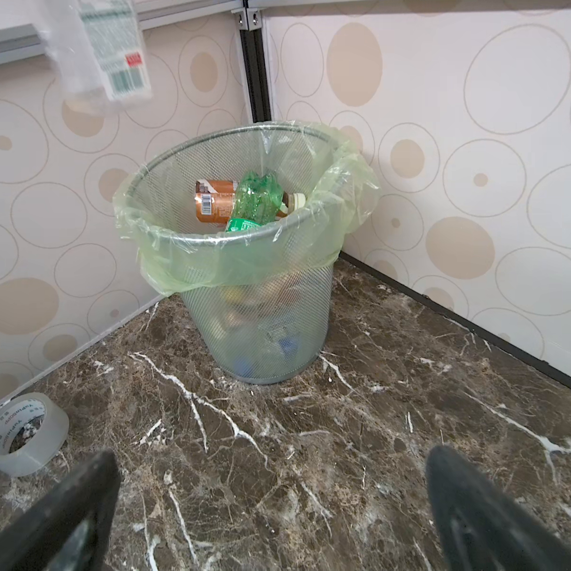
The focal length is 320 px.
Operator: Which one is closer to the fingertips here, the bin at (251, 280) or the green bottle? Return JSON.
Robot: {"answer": "bin"}
